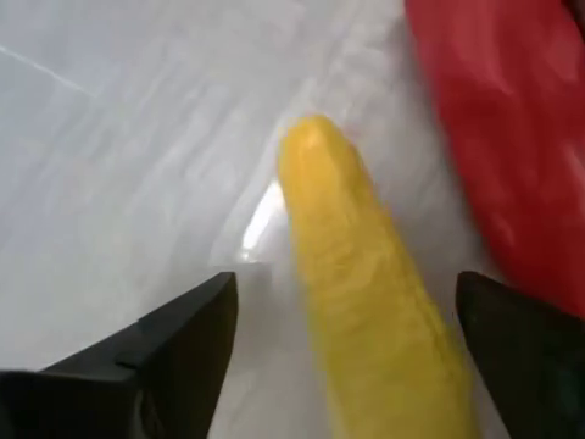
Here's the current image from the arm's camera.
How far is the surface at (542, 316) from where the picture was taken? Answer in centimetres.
7.4 cm
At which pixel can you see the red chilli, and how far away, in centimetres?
(527, 159), 10.9 cm
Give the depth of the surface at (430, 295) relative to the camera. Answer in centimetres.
13.7 cm
